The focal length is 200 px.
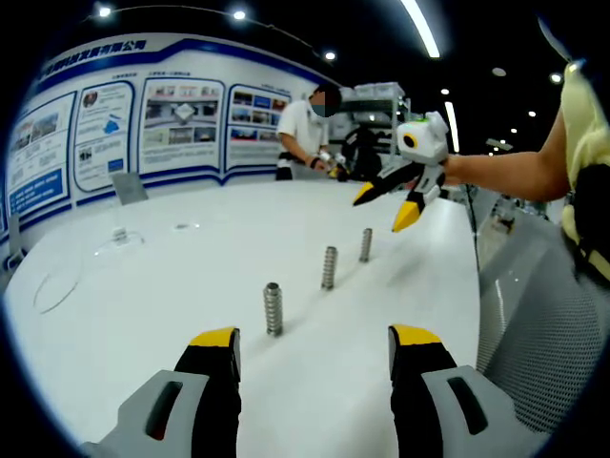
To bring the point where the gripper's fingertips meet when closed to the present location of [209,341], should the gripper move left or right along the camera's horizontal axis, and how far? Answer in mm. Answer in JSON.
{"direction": "left", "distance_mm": 55}

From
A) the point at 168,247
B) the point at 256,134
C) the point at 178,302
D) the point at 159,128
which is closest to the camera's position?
the point at 178,302

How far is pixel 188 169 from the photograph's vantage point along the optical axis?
5.796 feet

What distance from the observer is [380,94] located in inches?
75.39

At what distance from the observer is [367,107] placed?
230.3 cm

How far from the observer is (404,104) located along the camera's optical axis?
78.97 inches

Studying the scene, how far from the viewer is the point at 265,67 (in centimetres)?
188.7

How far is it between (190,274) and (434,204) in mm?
1185

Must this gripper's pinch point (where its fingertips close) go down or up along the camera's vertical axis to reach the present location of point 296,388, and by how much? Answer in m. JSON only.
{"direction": "down", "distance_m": 0.063}

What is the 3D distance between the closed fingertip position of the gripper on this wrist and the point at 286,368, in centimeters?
6.7

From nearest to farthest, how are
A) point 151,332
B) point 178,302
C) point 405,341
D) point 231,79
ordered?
point 405,341 < point 151,332 < point 178,302 < point 231,79

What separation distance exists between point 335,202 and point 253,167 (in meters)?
1.904

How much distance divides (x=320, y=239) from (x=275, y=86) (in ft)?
8.678

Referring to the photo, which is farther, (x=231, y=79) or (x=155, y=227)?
(x=231, y=79)

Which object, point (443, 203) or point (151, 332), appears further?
point (443, 203)

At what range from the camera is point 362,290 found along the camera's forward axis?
25.8 cm

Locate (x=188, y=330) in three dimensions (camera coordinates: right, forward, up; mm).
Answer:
(-126, 164, -99)

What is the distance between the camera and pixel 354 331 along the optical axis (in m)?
0.190

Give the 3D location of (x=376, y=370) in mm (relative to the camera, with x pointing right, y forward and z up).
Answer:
(58, 142, -120)

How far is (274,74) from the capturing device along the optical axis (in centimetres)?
202.1

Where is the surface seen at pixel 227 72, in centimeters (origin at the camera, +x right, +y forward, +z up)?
(-94.5, 159.6, 184.8)

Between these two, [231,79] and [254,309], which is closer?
[254,309]

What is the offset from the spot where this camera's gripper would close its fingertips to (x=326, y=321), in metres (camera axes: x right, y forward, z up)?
(0.014, 0.088, -0.035)

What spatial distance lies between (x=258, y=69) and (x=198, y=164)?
1.431 metres

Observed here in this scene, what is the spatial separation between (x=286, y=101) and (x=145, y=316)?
289.1cm

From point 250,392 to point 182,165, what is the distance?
2205 mm

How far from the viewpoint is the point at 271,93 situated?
211.4cm
